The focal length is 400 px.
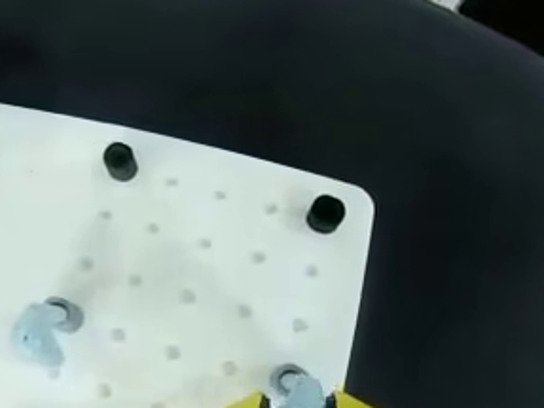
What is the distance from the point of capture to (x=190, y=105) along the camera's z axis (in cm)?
17.6

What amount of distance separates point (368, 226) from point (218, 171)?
63mm

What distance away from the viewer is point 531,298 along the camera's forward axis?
0.155 m

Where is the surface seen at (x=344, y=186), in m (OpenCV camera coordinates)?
(0.029, -0.007, 0.162)

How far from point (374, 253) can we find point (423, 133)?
0.235ft

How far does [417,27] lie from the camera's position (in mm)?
226

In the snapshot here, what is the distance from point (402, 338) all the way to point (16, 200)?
0.544ft

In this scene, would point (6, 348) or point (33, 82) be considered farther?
point (33, 82)

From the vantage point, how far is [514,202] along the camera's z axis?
0.177 m

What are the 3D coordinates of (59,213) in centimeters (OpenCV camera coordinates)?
(-8.4, 0.2, 14.2)

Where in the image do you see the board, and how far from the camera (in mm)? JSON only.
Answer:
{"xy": [182, 219], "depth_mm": 148}

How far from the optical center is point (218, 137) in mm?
170

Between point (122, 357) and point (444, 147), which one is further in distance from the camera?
point (444, 147)

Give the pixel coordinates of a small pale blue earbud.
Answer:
(298, 401)

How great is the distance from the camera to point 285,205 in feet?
0.510

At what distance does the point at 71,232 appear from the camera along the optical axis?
14.0cm

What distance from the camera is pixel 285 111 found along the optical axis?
0.592ft

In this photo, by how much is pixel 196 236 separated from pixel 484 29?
0.812ft

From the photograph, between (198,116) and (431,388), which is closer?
(431,388)
